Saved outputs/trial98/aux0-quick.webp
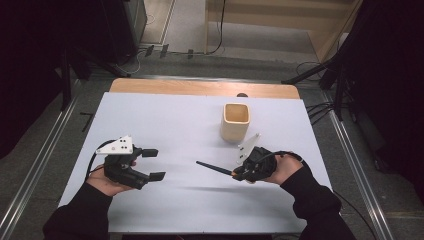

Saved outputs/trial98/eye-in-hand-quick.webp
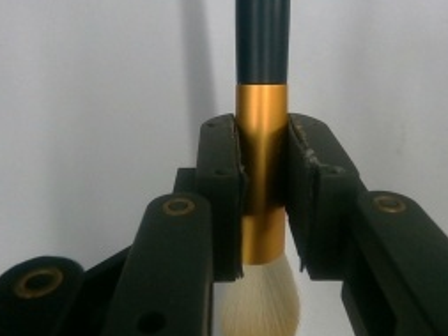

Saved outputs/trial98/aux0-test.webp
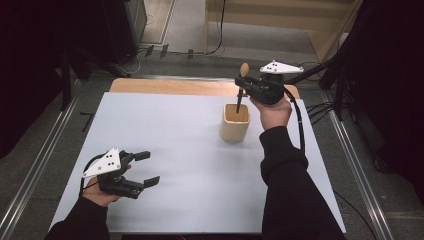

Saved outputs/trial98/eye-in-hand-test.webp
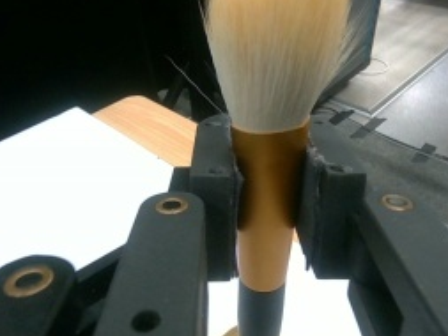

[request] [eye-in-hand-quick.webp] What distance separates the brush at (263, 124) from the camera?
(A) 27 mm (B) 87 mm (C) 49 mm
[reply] (B) 87 mm
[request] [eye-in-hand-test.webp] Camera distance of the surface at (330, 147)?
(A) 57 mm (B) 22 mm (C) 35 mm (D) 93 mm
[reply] (D) 93 mm
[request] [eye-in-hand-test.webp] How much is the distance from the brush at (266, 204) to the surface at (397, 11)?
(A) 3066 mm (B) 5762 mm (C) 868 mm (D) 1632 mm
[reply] (A) 3066 mm
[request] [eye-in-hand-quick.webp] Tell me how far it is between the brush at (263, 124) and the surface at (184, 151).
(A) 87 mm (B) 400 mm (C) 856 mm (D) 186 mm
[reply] (A) 87 mm
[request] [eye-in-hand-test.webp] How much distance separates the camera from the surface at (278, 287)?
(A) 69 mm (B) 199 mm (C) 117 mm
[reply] (C) 117 mm
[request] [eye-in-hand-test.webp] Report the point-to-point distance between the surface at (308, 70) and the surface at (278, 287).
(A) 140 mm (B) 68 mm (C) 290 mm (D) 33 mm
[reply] (B) 68 mm
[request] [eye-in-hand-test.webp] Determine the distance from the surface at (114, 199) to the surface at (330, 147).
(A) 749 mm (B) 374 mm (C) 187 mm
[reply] (B) 374 mm
